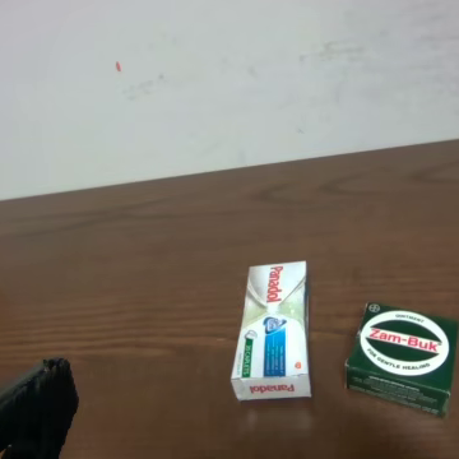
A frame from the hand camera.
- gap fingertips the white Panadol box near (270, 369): 0.18 m
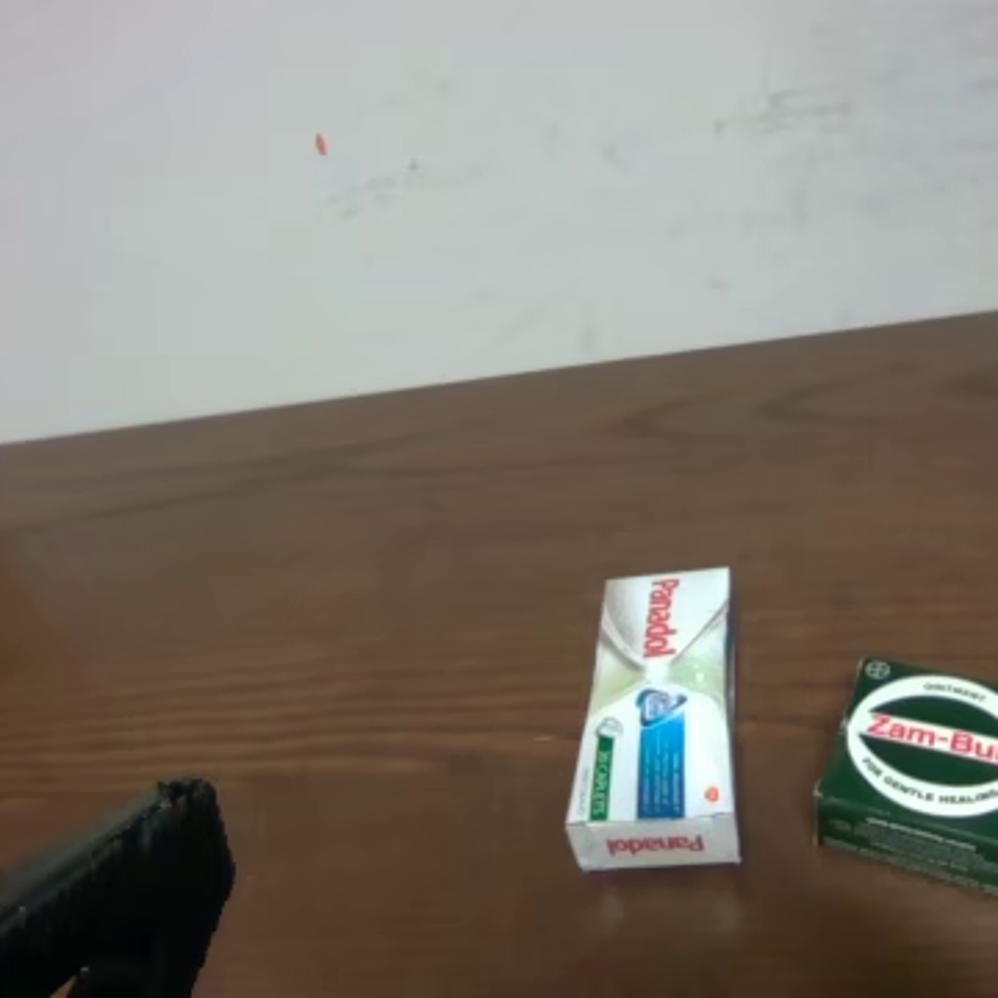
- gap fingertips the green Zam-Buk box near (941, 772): 0.20 m
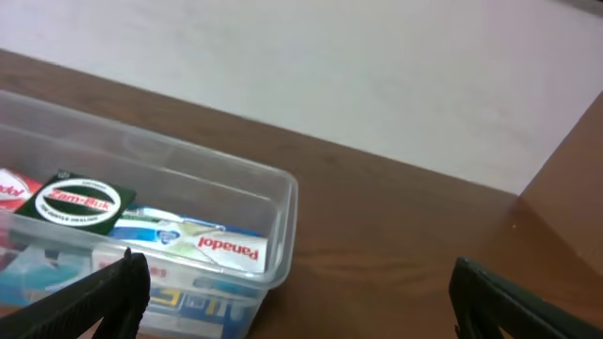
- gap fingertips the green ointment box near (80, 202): 0.22 m
